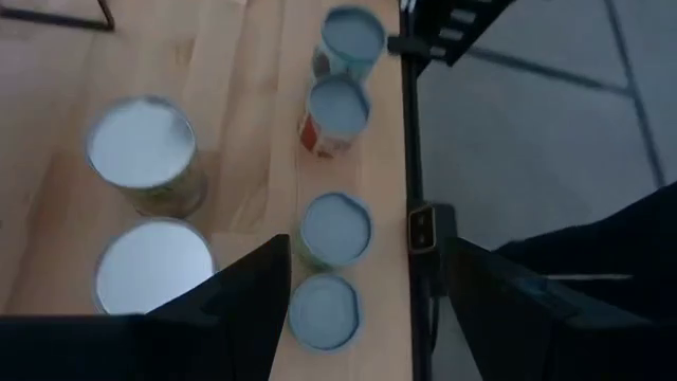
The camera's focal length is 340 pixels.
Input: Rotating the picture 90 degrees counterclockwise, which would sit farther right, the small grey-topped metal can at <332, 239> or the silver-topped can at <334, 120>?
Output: The small grey-topped metal can
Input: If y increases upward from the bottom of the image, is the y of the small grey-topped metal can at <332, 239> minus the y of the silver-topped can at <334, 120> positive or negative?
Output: Negative
